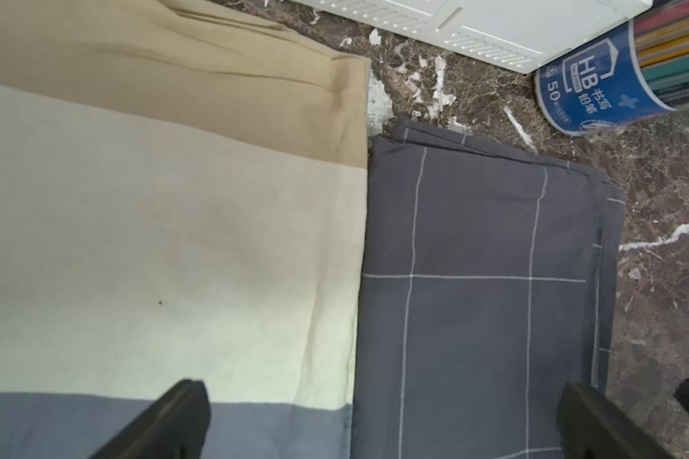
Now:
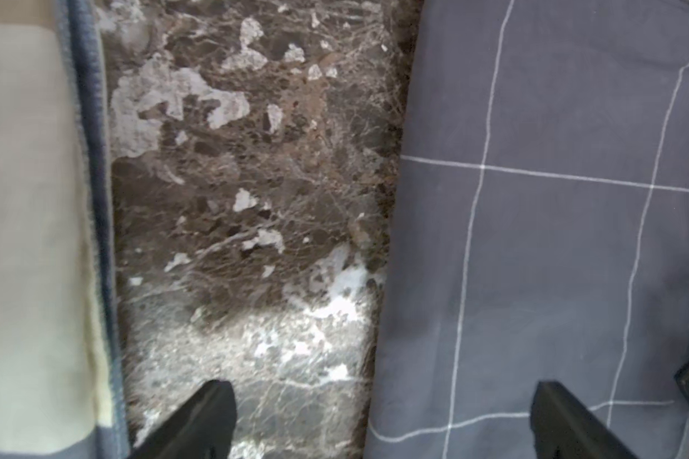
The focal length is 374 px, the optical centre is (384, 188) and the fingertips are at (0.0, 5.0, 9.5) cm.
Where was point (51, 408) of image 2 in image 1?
[338, 379]
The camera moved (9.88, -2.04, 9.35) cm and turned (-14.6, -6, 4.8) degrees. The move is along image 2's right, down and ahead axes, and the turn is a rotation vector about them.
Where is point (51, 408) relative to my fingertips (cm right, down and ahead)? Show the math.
In image 1: (338, 379)
Lens distortion: small
With the camera's turn undone = (338, 379) rotated by (14.6, 6, -4.8) degrees = (391, 271)
Shift in x = 391 - 51 = 340 px
Pixels from centre = 391 - 384 = 7 px
Depth = (focal length × move right - pixels from centre × move ahead) / shift = (374 × 9.88 - 7 × 9.35) / 340 = (3695.12 - 65.45) / 340 = 3629.67 / 340 = 10.7 cm
Right of the camera ≈ -9.5 cm
Down from the camera ≈ 5.9 cm
From the fingertips = (right, down, depth) - fingertips = (-9.5, 5.9, 10.7) - (0.0, 5.0, 9.5) = (-9.5, 0.9, 1.2) cm
Between the fingers? no
